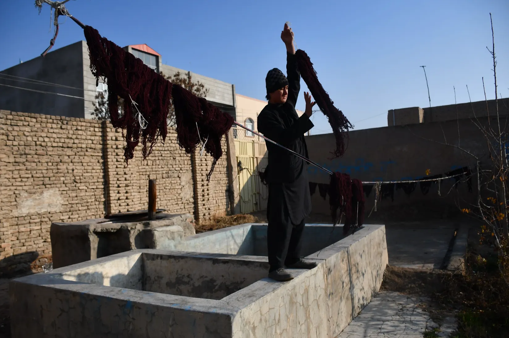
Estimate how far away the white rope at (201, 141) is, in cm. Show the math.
Edges: (196, 122), (200, 156)
True size ≈ 30.2 cm
Apparent size = √((200 - 196)² + (156 - 122)²) = 34 px
Focal length ≈ 370 px
Distance from the camera = focal length · true size / apparent size = 370 · 30.2 / 34 = 328.6 cm
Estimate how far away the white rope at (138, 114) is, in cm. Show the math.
Edges: (130, 94), (142, 129)
True size ≈ 29.2 cm
Apparent size = √((142 - 130)² + (129 - 94)²) = 37 px
Distance from the camera = focal length · true size / apparent size = 370 · 29.2 / 37 = 292.0 cm
